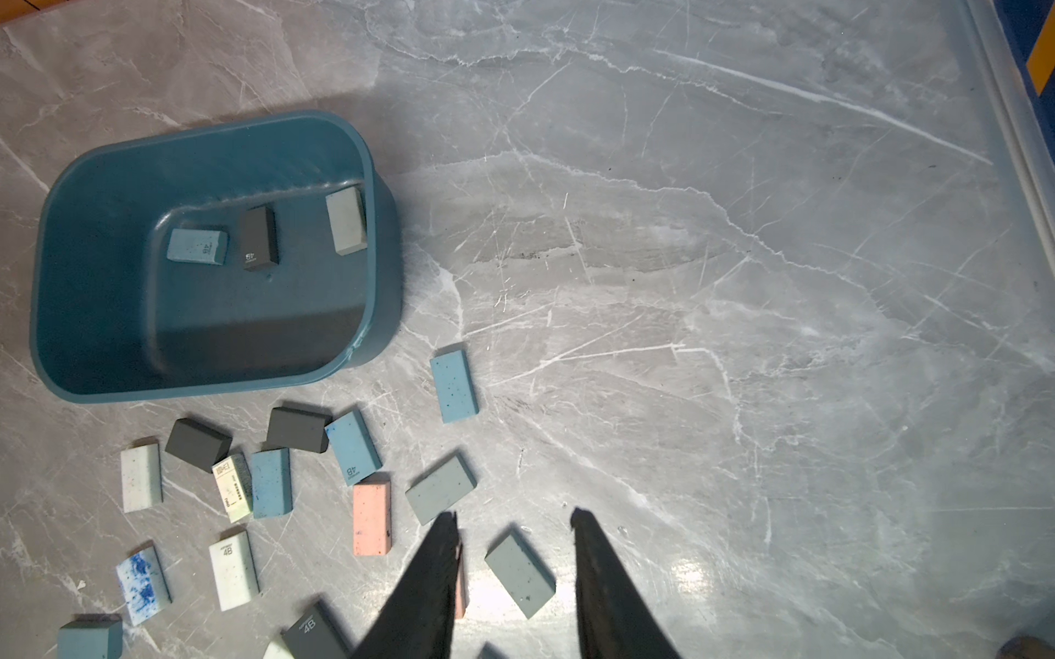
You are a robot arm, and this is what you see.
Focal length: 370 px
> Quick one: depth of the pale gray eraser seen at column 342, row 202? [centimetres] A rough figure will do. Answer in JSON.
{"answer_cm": 29}
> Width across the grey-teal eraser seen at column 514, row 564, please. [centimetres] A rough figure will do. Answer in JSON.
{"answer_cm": 3}
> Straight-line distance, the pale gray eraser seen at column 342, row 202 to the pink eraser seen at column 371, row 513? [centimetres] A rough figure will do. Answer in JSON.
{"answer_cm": 22}
